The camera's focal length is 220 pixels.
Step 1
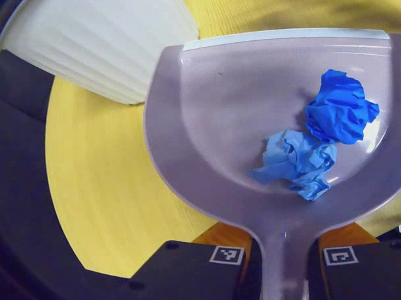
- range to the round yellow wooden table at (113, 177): 411 mm
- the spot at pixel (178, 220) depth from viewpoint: 326 mm
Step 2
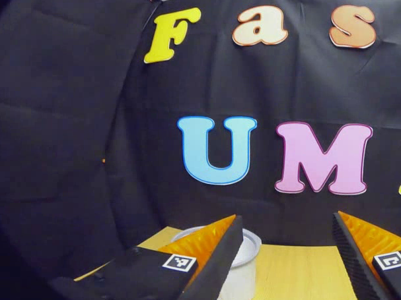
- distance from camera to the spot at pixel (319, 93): 468 mm
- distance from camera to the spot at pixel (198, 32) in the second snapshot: 604 mm
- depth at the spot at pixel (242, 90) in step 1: 147 mm
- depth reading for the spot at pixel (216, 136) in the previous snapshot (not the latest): 156 mm
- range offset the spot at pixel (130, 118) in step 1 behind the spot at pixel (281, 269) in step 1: 311 mm
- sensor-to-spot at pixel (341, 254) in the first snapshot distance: 63 mm
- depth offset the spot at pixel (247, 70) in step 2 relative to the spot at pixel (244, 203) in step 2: -86 mm
